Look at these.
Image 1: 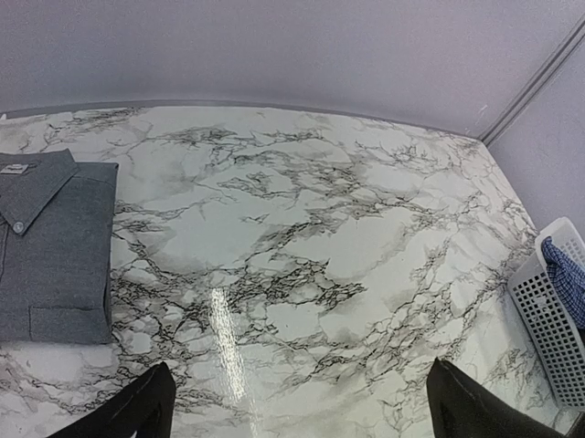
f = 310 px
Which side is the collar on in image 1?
left
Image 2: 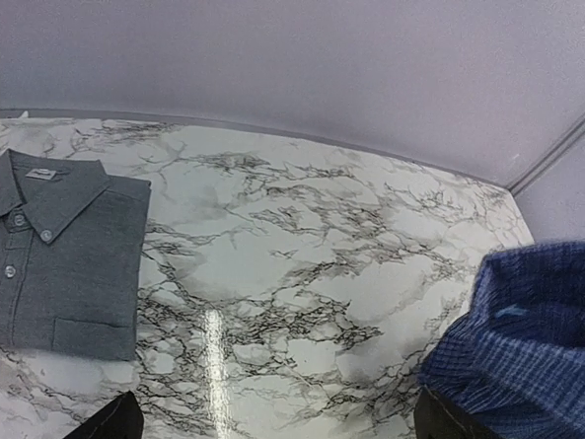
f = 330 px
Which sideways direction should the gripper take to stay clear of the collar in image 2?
right
